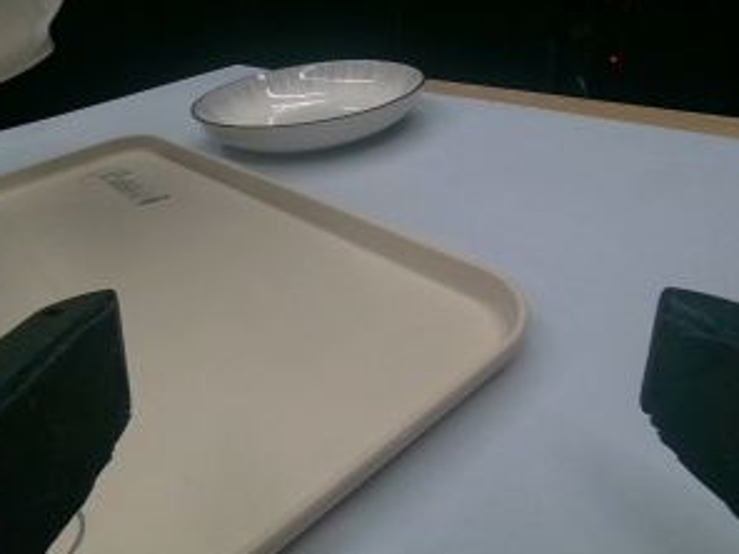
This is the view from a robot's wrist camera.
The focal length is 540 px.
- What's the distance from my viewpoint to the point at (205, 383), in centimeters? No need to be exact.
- 19 centimeters
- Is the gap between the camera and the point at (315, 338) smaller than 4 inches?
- no
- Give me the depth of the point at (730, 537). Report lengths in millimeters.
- 136 millimeters
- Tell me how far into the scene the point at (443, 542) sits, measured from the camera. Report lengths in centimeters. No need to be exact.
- 14 centimeters
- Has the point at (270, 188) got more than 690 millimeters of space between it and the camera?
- no
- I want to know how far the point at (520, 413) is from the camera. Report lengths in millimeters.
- 173 millimeters
